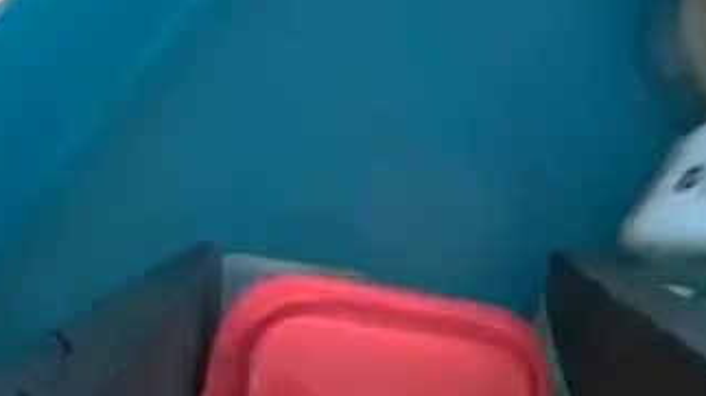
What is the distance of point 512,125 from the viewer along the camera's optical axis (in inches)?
7.53

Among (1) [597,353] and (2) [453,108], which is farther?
(2) [453,108]

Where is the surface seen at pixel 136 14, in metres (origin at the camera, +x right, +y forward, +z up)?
(-0.046, 0.146, 0.039)

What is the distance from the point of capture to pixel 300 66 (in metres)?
0.178

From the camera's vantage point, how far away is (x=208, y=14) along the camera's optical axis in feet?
0.565

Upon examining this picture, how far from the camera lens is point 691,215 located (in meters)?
0.168

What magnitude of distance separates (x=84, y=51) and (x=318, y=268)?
2.93 inches

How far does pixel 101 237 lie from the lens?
16.4cm

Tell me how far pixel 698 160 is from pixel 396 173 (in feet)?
0.248

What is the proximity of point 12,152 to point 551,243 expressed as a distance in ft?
0.437

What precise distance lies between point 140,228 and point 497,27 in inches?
4.23

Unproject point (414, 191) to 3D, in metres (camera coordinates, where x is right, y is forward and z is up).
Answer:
(0.016, 0.184, 0.002)

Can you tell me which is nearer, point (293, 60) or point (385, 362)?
point (385, 362)

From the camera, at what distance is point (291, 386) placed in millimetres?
87

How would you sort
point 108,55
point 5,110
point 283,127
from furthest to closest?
1. point 283,127
2. point 108,55
3. point 5,110

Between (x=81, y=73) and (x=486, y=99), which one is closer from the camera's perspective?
(x=81, y=73)

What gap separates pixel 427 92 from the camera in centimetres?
18.7

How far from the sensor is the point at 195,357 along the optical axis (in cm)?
9.4

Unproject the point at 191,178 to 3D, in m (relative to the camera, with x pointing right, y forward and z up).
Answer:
(-0.039, 0.170, 0.005)

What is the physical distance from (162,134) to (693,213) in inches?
4.97

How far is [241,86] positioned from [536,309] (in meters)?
0.095

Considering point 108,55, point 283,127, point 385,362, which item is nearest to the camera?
point 385,362

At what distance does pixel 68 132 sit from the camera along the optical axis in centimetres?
15.4
